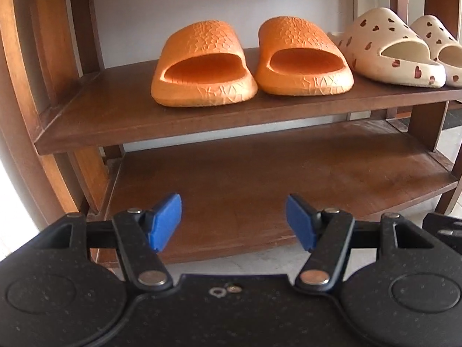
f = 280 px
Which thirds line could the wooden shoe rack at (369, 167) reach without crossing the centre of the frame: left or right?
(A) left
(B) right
(B)
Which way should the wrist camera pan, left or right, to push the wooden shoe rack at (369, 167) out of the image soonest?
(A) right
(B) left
(B)
